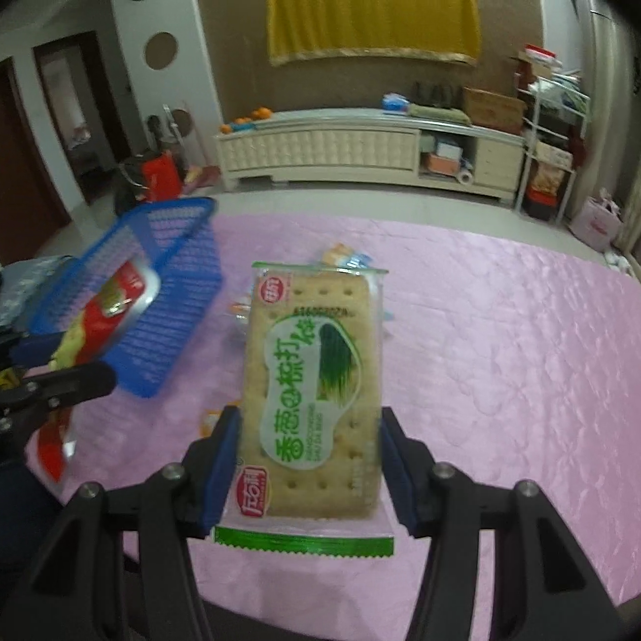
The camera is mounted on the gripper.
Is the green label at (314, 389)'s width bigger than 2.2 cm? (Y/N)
Y
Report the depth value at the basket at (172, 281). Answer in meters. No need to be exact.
0.29 m
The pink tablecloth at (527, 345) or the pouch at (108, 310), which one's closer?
the pouch
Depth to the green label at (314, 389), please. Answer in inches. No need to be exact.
4 in
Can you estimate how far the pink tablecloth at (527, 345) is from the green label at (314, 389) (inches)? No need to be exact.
13 in
